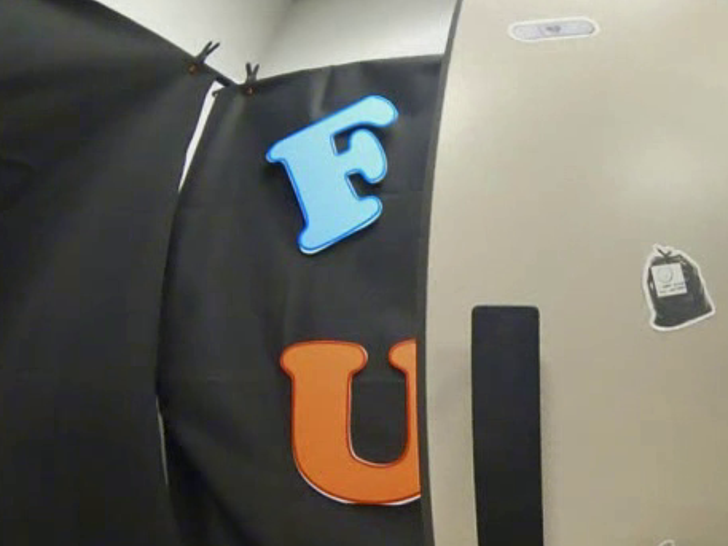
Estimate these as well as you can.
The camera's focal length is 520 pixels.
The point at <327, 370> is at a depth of 84 cm.
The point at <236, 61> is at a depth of 115 cm.
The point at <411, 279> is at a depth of 84 cm.
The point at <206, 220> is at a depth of 102 cm.
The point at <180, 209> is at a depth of 101 cm.
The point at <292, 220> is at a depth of 97 cm.
